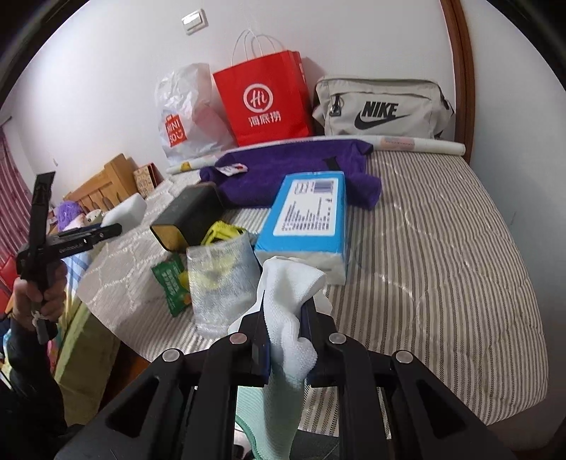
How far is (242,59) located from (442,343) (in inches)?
32.28

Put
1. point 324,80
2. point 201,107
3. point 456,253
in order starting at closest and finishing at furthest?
point 456,253 < point 324,80 < point 201,107

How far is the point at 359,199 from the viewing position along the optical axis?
316mm

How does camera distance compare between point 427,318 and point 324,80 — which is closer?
point 427,318

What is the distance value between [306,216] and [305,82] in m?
0.51

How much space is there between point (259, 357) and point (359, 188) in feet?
0.95

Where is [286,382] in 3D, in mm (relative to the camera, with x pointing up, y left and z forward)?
(-56, 0, 73)

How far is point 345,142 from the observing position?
0.44 m

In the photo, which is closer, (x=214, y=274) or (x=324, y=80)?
(x=214, y=274)

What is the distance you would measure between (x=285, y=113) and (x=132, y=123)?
0.79 meters

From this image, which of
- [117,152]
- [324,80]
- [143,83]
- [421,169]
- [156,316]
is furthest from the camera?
[117,152]

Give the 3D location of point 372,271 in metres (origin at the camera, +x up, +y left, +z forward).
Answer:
(-0.036, -0.099, 0.240)

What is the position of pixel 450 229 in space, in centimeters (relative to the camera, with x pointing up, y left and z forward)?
(1.7, -23.6, 25.2)

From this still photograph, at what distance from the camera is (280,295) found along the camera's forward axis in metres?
0.10

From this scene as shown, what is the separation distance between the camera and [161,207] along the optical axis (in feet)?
1.65

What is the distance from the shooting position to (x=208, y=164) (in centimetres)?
59.7

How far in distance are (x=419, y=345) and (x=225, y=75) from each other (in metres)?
0.70

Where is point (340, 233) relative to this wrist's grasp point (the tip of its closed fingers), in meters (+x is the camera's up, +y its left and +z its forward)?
(0.044, -0.052, 0.084)

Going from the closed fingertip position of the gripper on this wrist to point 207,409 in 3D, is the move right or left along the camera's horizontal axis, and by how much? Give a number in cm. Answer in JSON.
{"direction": "left", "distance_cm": 2.2}

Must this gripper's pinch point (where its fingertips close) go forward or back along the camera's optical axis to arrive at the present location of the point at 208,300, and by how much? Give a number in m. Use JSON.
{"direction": "forward", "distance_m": 0.082}

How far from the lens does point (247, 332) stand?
80 millimetres

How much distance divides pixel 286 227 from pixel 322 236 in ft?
0.14

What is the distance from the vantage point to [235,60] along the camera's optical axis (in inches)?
20.01

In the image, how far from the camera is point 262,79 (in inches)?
18.08

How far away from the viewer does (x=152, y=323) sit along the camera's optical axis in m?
0.25

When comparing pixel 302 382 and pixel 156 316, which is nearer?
pixel 302 382

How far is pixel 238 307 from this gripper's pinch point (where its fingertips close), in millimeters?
107
